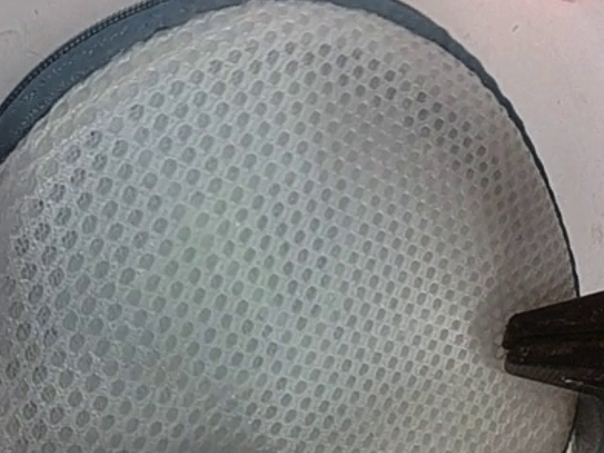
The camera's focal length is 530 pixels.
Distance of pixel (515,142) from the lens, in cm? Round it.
14 cm
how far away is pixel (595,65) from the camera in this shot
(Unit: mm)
276 mm
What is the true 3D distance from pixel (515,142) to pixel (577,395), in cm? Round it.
8 cm
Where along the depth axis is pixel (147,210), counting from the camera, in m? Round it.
0.09 m
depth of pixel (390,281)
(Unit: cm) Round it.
12 cm
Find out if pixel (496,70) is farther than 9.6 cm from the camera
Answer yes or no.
yes
